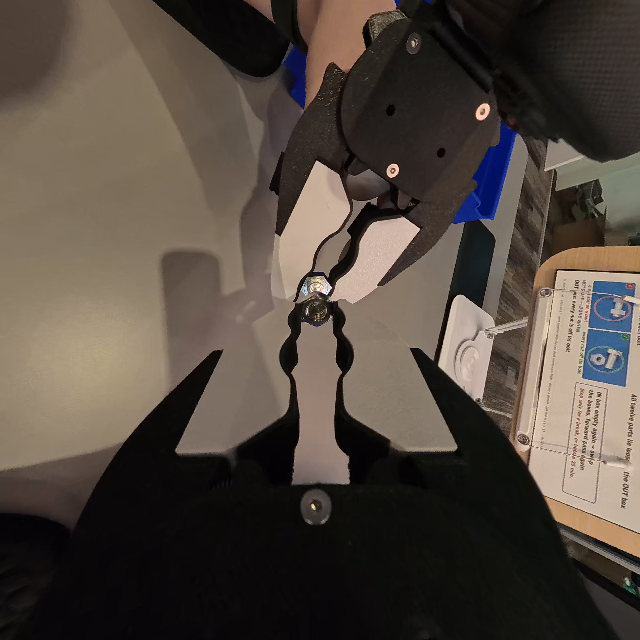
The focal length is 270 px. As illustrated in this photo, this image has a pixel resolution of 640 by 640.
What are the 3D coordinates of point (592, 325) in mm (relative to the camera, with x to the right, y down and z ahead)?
(336, 6, 331)

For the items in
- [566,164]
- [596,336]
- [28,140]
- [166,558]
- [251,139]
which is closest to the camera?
[166,558]

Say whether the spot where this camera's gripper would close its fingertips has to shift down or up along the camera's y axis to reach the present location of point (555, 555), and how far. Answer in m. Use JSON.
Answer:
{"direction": "down", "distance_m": 0.048}

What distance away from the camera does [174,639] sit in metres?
0.037

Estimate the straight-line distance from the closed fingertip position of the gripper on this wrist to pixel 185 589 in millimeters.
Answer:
116

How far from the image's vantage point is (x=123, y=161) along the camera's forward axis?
8.65 inches

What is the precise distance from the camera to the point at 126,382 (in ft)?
0.735

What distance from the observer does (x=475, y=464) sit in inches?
2.41

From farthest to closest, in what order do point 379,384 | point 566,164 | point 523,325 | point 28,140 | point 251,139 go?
point 566,164 > point 523,325 > point 251,139 > point 28,140 > point 379,384

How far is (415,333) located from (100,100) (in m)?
0.436

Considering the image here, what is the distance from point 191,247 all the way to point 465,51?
0.230 metres

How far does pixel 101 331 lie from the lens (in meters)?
0.214

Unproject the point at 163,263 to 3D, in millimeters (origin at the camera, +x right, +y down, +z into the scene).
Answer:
(-138, -49, 237)

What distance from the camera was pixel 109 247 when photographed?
0.710ft

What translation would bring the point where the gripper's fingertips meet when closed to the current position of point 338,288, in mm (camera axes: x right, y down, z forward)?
(13, -13, 18)

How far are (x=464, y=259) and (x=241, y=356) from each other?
0.520 m

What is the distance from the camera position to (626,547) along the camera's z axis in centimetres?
27.4

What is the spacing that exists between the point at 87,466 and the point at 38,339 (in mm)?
104

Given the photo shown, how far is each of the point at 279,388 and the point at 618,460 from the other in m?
0.419

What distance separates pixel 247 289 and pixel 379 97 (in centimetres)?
20.5

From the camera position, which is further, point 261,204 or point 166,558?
point 261,204

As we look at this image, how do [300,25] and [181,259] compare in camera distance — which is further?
[181,259]

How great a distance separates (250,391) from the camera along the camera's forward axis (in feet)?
0.261

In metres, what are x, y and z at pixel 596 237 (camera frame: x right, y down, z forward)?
(2.645, -0.790, 2.572)

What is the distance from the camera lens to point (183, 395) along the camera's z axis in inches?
3.09

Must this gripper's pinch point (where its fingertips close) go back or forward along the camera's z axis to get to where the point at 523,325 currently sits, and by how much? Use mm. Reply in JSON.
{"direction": "forward", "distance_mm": 290}

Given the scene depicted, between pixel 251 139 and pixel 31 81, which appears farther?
pixel 251 139
